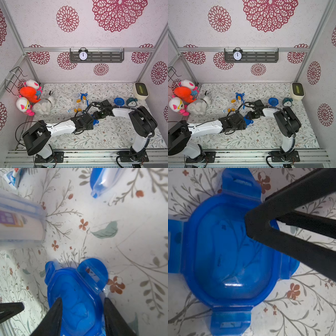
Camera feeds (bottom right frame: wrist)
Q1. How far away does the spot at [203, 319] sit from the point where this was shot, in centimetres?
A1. ~11.8 cm

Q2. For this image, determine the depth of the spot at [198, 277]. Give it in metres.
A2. ~0.112 m

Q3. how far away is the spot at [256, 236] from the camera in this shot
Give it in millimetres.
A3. ~110 mm

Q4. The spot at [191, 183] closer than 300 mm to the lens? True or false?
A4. true

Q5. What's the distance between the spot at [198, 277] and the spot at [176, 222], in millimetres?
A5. ~37 mm

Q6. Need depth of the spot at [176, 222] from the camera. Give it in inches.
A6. ~4.3 in

